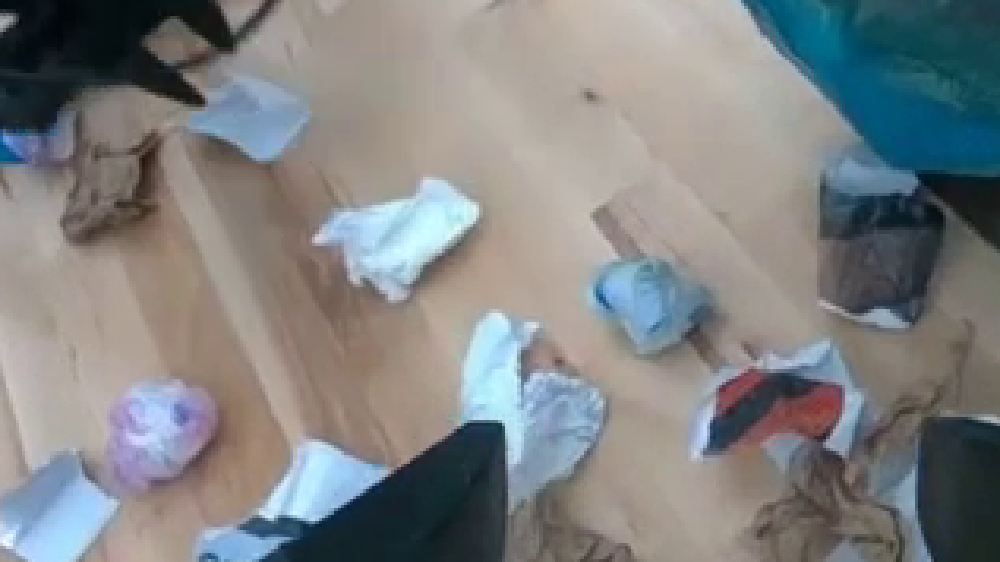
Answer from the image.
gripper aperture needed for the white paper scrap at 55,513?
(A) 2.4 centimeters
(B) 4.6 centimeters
B
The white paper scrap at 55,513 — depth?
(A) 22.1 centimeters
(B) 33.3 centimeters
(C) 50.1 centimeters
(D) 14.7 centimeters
C
